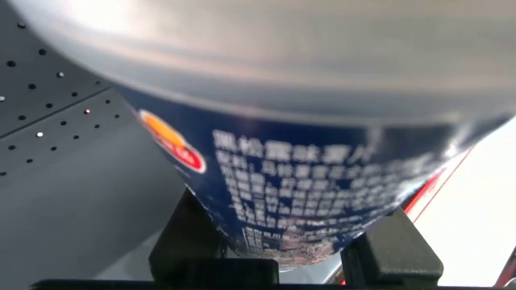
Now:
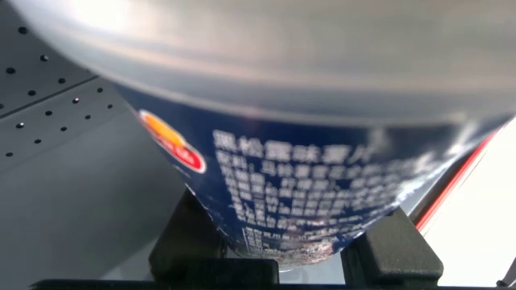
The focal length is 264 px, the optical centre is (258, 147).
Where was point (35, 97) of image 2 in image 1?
[52, 108]
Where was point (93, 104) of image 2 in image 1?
[101, 114]
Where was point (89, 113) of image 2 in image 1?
[98, 123]
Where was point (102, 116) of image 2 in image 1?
[110, 125]
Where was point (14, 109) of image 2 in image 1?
[34, 120]
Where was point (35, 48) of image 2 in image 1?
[52, 67]
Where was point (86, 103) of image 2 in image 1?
[96, 114]
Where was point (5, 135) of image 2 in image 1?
[26, 143]
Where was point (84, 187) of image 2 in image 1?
[92, 189]
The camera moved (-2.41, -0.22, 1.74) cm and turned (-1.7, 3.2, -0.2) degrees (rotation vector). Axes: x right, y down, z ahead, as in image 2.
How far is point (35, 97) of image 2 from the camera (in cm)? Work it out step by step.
Match in image 1: (52, 108)
Lens distortion: small
Corrected for the turn = (52, 108) rotated by (1.7, -3.2, 0.2) degrees = (26, 97)
Shift in x = 26 - 35 = -9 px, too small to triangulate
Depth by eye ≈ 23.1 cm
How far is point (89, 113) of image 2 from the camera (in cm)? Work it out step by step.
Match in image 1: (98, 123)
Lens distortion: small
Corrected for the turn = (98, 123) rotated by (1.7, -3.2, 0.2) degrees = (77, 113)
Shift in x = 77 - 89 = -12 px
Pixels from centre = 77 - 258 = -181 px
Depth = (focal length × move right - pixels from centre × move ahead) / shift = (264 × (-2.41) - (-181) × 1.74) / (-12) = (-636.24 - (-314.94)) / (-12) = -321.3 / (-12) = 26.8 cm
